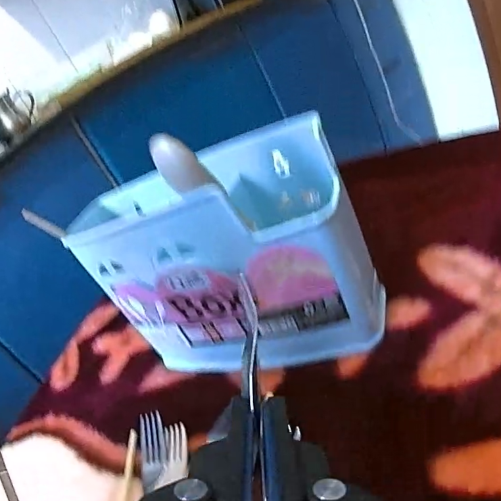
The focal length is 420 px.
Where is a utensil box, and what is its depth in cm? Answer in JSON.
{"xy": [232, 268], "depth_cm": 24.1}
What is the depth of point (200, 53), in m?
0.797
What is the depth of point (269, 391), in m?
0.277
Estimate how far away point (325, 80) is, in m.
1.047
